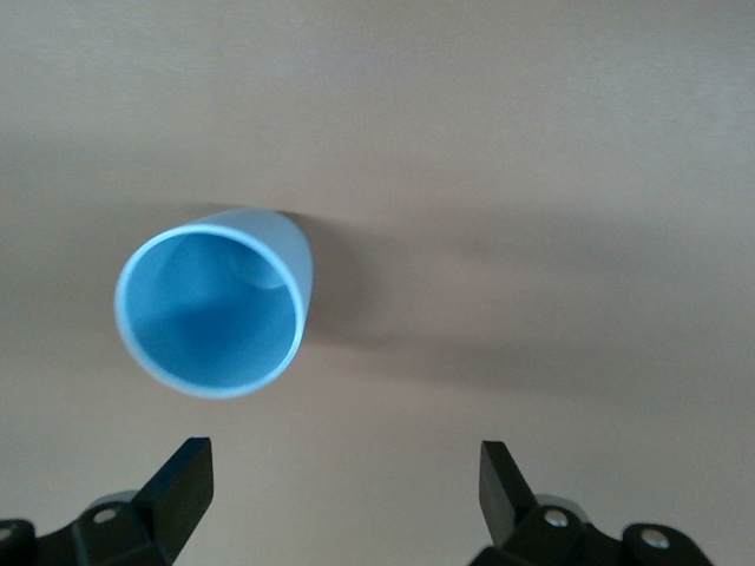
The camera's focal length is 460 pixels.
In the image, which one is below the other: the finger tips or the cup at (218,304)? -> The finger tips appear below the cup at (218,304) in the image.
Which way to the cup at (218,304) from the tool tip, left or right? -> Confirmed: left.
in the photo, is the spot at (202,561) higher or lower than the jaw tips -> In the photo, the spot at (202,561) appears lower than the jaw tips.
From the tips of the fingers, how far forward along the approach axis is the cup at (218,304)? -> The cup at (218,304): 10.8 cm.
